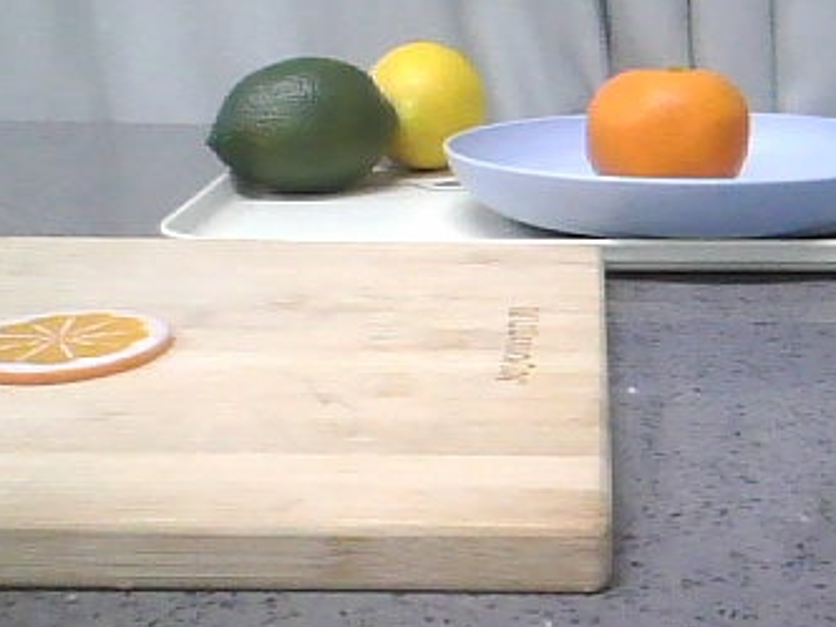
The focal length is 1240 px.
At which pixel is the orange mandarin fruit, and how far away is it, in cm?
(640, 122), 53.2 cm
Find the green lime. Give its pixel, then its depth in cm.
(295, 124), 58.6 cm
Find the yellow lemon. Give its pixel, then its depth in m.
(436, 94), 0.643 m
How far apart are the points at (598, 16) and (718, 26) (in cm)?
7.8
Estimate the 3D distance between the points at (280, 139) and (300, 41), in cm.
26.4
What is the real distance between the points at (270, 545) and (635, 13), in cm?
62.6
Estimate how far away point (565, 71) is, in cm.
83.2
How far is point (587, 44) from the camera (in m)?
0.803
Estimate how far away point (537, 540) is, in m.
0.267
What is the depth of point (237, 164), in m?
0.598
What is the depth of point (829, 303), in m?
0.494
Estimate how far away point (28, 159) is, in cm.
84.9
